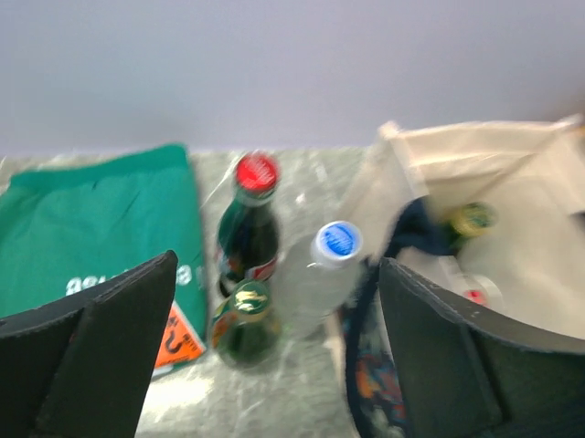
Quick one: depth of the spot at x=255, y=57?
Estimated at 397 mm.
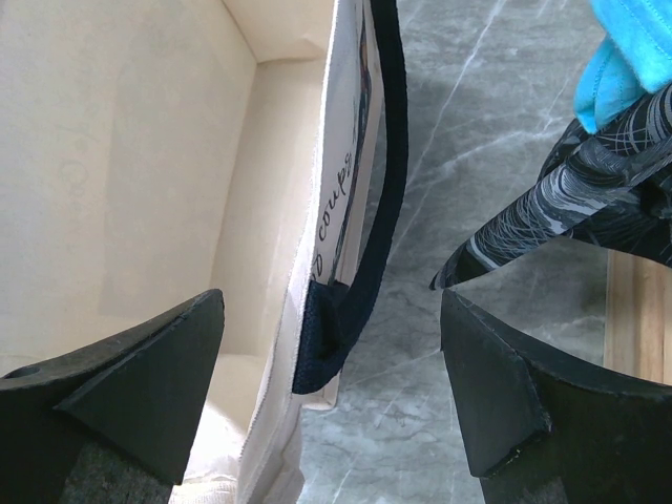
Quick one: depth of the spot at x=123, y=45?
Estimated at 257 mm.
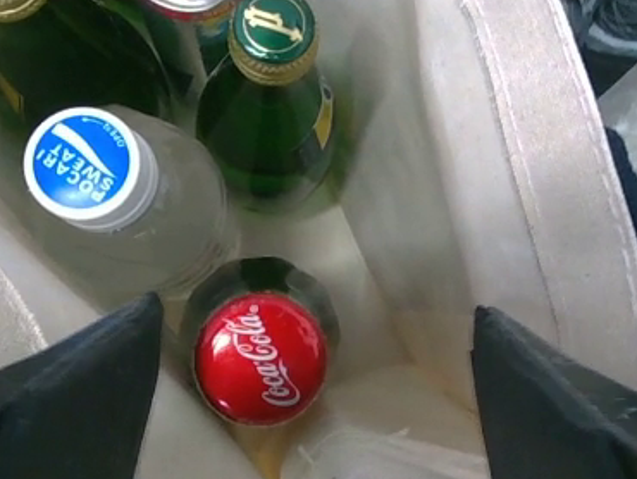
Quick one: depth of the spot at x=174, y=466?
Estimated at 162 mm.
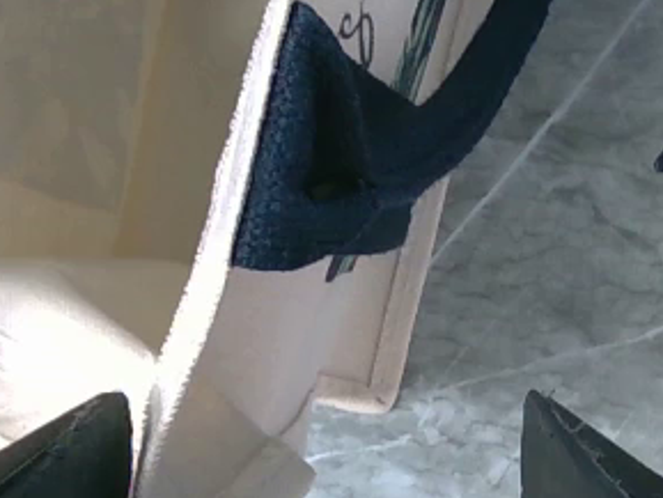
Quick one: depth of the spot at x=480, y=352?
Estimated at 347 mm.
